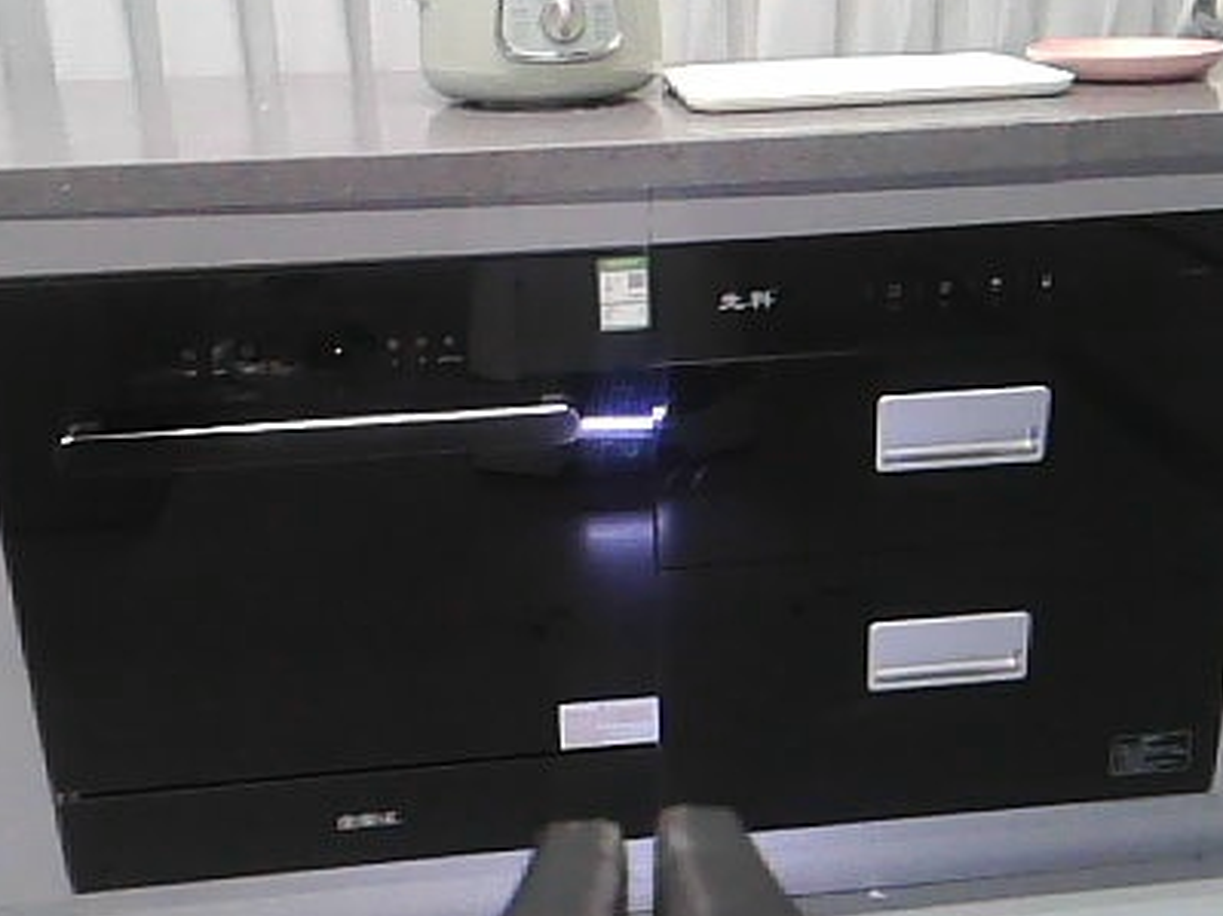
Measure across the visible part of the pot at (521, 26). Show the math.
Real size ≈ 22.9 cm
Opposite edges: (421, 26), (657, 26)
Apparent size = 657 - 421 = 236 px
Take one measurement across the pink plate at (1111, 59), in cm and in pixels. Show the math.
Real size ≈ 17.8 cm
Opposite edges: (1031, 59), (1218, 59)
Apparent size = 1218 - 1031 = 187 px
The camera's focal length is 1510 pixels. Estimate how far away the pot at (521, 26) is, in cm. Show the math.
Distance = focal length × real size / apparent size = 1510 × 22.9 / 236 = 146.5 cm
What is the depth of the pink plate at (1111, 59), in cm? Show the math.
Distance = focal length × real size / apparent size = 1510 × 17.8 / 187 = 143.7 cm
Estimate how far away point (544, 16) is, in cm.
140.5
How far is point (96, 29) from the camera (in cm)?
179.4
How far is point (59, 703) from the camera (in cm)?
140.3
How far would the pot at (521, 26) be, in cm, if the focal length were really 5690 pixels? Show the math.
Distance = focal length × real size / apparent size = 5690 × 22.9 / 236 = 552.1 cm
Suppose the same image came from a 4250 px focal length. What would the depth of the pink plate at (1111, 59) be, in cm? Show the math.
Distance = focal length × real size / apparent size = 4250 × 17.8 / 187 = 404.5 cm
